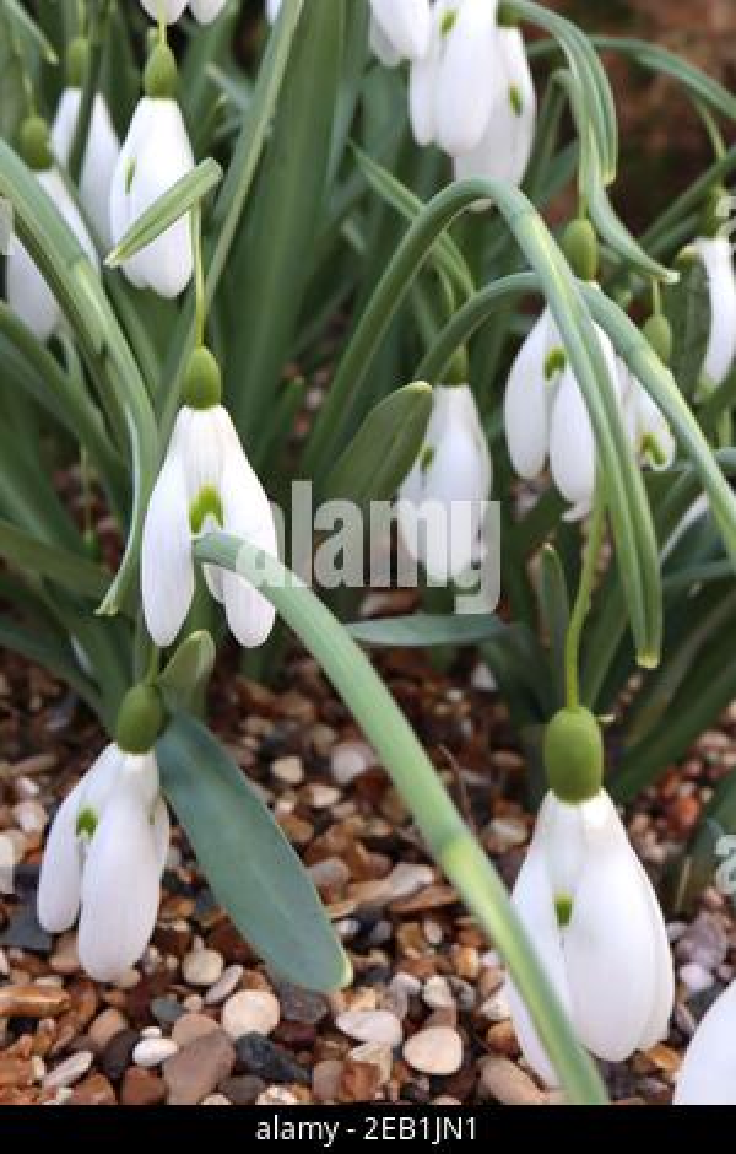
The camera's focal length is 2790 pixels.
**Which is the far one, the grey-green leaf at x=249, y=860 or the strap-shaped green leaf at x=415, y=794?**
The grey-green leaf.

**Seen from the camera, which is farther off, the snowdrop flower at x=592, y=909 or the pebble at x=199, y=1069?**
The pebble.

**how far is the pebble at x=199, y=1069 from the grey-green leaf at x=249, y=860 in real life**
About 4.1 cm.

